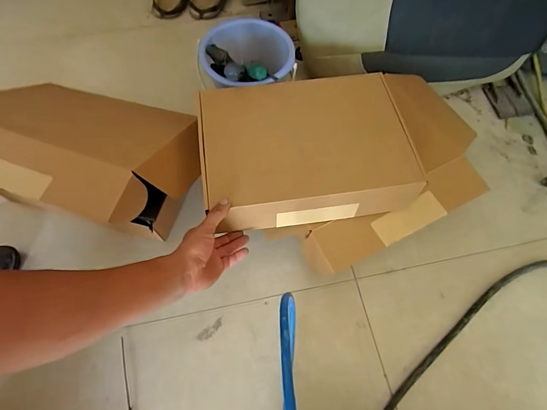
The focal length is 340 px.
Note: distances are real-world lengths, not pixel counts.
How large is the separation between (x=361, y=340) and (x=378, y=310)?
0.065 m

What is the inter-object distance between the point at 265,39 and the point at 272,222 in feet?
1.358

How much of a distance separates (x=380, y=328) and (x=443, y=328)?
113mm

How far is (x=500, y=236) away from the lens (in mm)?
705

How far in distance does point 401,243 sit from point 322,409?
34.0cm

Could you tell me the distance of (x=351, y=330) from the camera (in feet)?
2.029

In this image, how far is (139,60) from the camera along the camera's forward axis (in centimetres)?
93.9

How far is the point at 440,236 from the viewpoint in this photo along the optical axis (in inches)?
27.27

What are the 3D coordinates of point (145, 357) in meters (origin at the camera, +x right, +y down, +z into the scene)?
(-0.225, 0.268, 0.591)

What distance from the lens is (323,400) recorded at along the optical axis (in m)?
0.560

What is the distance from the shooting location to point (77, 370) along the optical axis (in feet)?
1.895

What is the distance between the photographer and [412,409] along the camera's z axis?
1.905 feet

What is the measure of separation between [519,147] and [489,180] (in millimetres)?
128

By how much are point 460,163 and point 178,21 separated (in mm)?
841

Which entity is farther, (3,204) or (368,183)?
(3,204)

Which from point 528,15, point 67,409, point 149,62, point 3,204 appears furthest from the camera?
point 149,62

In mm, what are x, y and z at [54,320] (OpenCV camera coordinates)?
(-203, 107, 311)

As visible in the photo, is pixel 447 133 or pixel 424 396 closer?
pixel 424 396

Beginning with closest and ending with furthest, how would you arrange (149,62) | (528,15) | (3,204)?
(528,15) → (3,204) → (149,62)

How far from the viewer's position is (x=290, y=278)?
2.117 feet

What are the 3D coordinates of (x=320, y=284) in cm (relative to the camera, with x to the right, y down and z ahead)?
(9.1, 15.2, 64.7)

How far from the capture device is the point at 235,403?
562 millimetres
